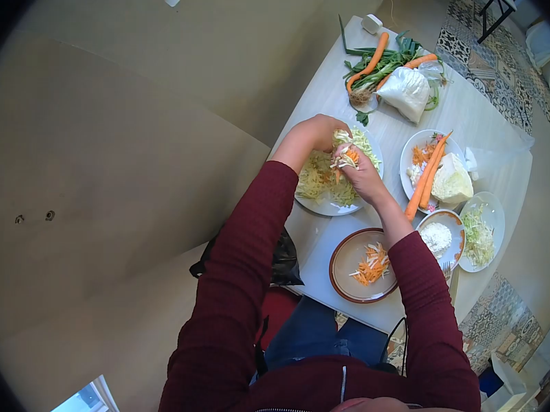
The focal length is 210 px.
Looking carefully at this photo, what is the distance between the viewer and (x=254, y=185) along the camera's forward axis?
0.971 feet

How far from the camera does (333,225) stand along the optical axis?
484mm

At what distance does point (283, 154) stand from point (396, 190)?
31.1 centimetres

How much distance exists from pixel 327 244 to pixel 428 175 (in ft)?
0.987

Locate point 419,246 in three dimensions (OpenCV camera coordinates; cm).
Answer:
(24.8, 6.8, 29.7)

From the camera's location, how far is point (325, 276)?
504 mm

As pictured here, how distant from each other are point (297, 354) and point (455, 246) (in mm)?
469

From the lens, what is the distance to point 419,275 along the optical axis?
0.921 ft

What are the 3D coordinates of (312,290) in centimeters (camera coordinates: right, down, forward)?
(9.7, 22.1, 51.7)

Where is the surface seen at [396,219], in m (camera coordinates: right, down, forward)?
(0.210, 0.022, 0.325)

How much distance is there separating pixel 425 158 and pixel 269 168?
390 millimetres

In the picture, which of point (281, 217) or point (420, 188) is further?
point (420, 188)

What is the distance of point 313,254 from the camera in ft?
1.663

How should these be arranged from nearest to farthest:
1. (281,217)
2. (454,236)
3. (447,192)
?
(281,217)
(447,192)
(454,236)

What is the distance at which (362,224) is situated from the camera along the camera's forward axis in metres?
0.467

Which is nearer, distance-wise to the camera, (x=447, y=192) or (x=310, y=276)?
(x=447, y=192)

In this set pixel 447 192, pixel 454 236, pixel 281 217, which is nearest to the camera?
pixel 281 217

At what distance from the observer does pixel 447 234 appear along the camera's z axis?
15.60 inches

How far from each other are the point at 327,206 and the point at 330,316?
0.361m

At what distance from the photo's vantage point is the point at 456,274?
0.412m

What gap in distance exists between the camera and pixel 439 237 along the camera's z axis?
394mm

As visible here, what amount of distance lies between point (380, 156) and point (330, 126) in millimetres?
172
